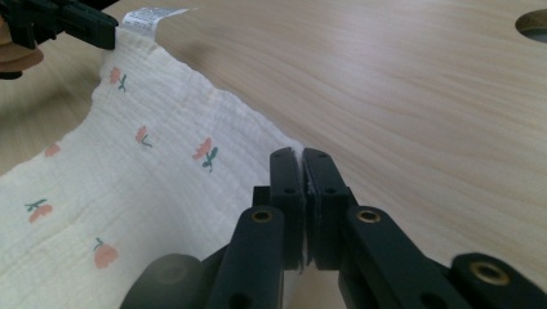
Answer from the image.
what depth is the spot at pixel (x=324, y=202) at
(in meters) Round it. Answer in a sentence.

I'd say 0.08 m.

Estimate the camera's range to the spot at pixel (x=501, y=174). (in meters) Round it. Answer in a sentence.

The depth is 0.16 m.

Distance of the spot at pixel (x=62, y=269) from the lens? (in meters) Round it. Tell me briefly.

Around 0.18 m.

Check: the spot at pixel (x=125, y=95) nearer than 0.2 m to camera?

nope

